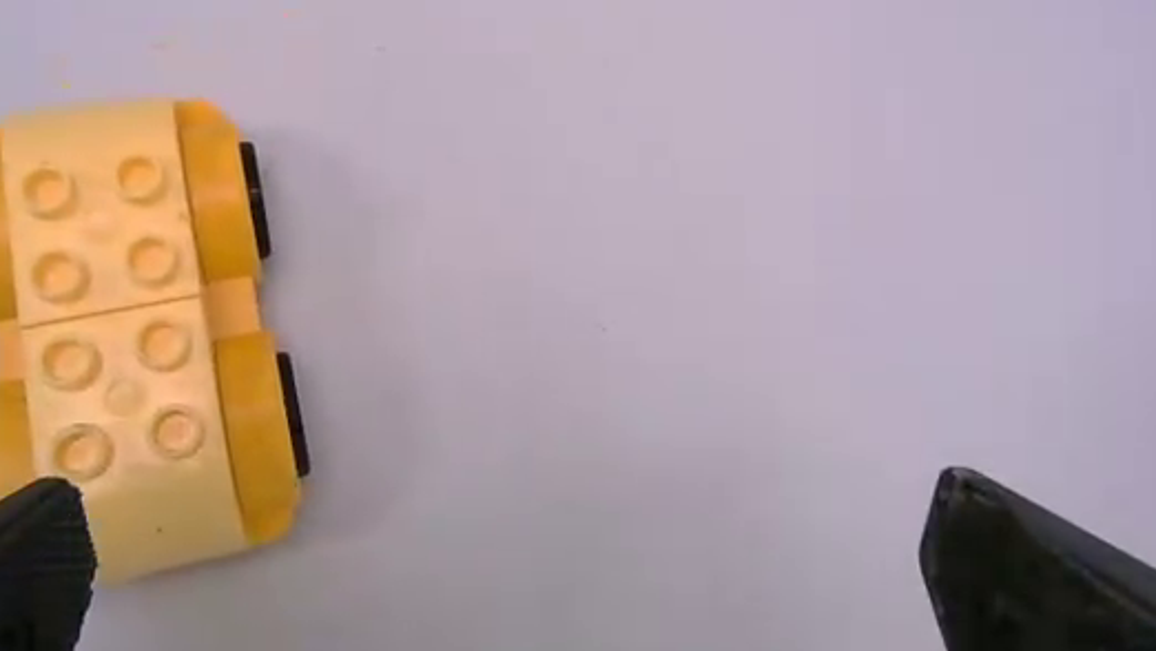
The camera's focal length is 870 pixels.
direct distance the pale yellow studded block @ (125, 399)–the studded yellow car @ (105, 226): 0.03m.
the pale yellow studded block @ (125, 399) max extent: 0.05m.
